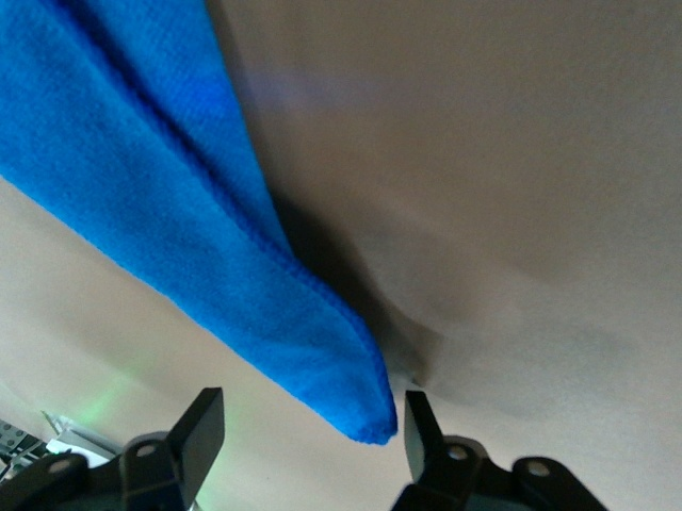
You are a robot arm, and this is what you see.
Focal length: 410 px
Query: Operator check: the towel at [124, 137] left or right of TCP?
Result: left
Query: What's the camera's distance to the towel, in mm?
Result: 99
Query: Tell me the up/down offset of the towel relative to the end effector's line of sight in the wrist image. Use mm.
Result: up 96
